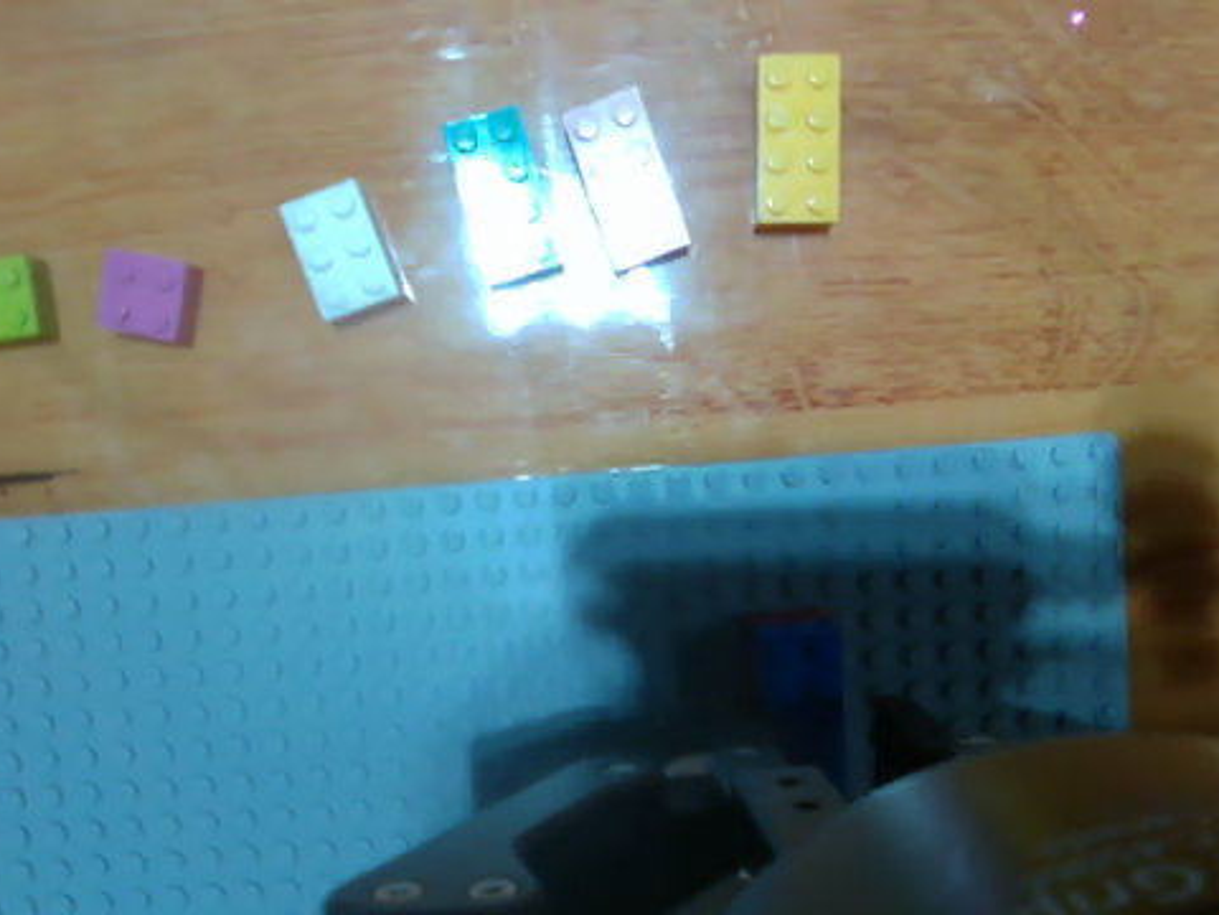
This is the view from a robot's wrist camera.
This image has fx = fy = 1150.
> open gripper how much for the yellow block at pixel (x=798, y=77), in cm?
about 1.6 centimetres
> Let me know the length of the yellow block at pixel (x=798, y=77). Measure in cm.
about 3.2 centimetres
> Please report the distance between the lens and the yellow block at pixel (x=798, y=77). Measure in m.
about 0.227 metres
